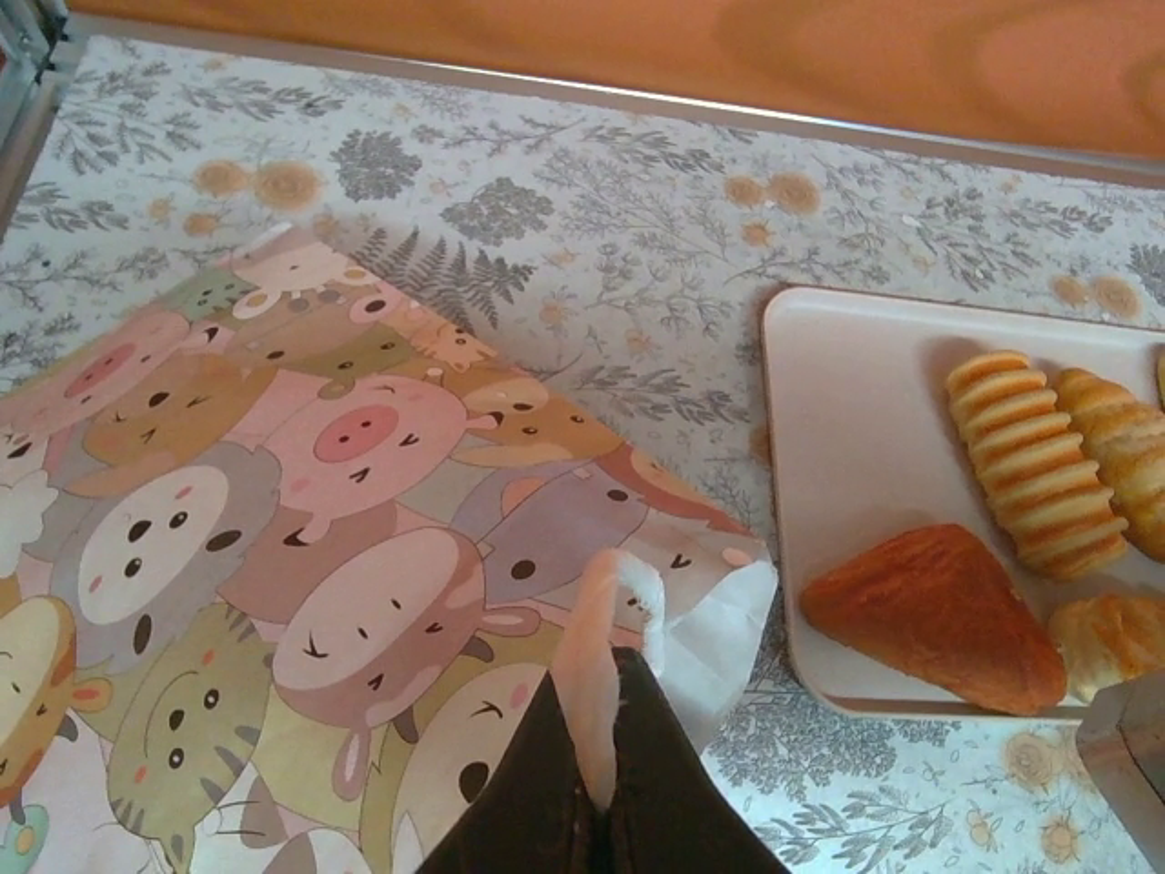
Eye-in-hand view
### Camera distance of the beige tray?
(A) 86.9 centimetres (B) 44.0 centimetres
(B) 44.0 centimetres

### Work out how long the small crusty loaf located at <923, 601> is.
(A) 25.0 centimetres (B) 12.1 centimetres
(B) 12.1 centimetres

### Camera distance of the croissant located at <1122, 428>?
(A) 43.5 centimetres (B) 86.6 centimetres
(A) 43.5 centimetres

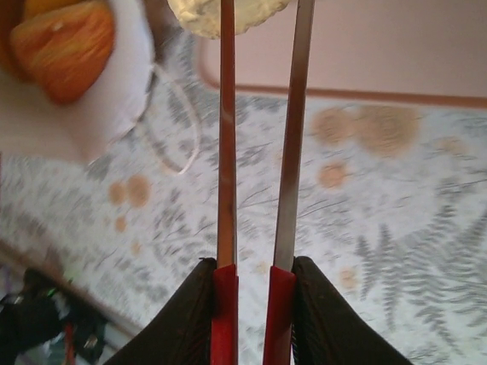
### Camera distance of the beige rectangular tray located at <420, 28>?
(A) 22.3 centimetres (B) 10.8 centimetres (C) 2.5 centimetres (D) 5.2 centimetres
(A) 22.3 centimetres

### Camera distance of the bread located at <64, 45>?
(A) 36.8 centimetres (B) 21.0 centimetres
(A) 36.8 centimetres

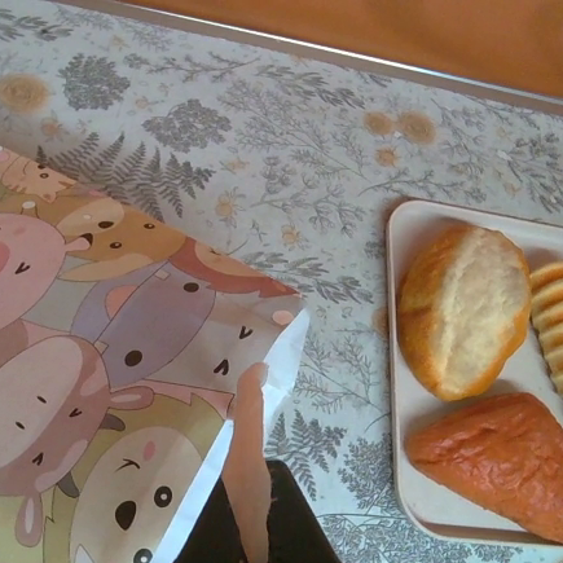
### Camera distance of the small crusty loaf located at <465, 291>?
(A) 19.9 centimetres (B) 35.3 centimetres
(B) 35.3 centimetres

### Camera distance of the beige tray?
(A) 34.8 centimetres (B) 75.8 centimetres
(A) 34.8 centimetres

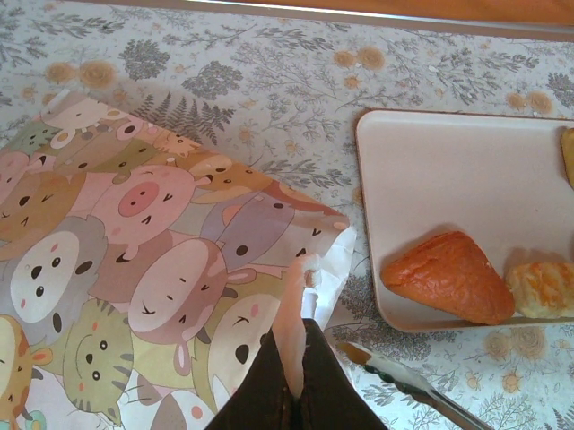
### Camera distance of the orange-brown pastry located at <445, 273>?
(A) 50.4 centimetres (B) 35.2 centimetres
(B) 35.2 centimetres

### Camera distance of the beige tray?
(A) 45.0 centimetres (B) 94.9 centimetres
(A) 45.0 centimetres

